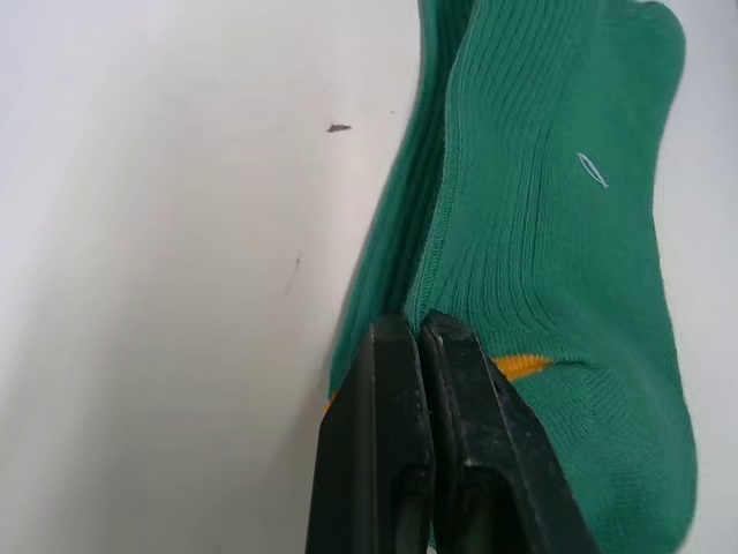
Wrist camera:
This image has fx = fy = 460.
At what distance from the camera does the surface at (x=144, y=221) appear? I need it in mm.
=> 112 millimetres
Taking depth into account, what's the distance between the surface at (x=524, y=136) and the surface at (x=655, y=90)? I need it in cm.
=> 6.8 centimetres
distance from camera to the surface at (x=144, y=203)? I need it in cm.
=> 11.3 centimetres
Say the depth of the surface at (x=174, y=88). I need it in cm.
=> 12.7 centimetres
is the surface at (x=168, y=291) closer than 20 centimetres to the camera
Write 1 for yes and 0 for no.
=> 1
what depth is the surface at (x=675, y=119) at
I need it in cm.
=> 17.0 centimetres
